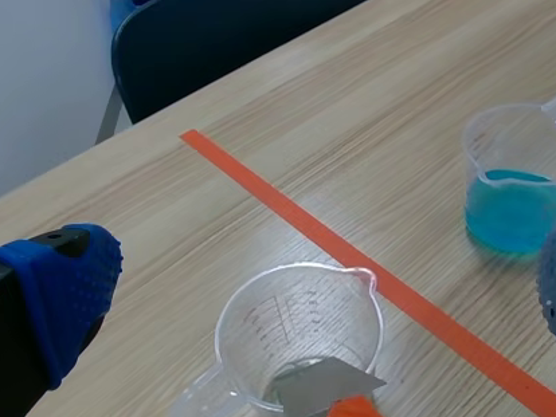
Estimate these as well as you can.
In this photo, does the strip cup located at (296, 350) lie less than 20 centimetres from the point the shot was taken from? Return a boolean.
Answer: False
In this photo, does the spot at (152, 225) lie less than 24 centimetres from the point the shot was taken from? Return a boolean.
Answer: False
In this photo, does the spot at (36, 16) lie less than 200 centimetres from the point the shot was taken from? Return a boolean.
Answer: True
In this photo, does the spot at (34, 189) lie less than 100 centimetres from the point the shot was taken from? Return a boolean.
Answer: True
